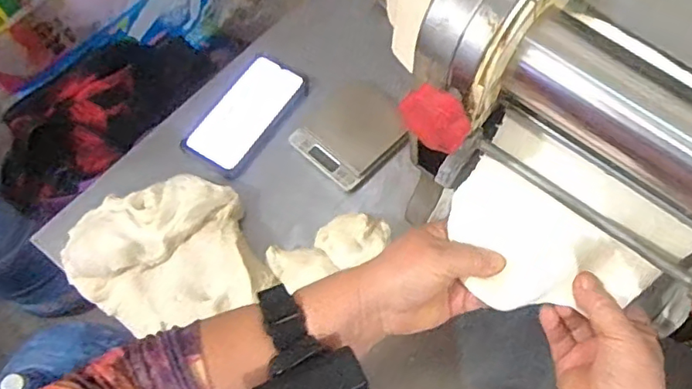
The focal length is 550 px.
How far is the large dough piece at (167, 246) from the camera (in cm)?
58.0
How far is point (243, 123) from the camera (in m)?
0.68
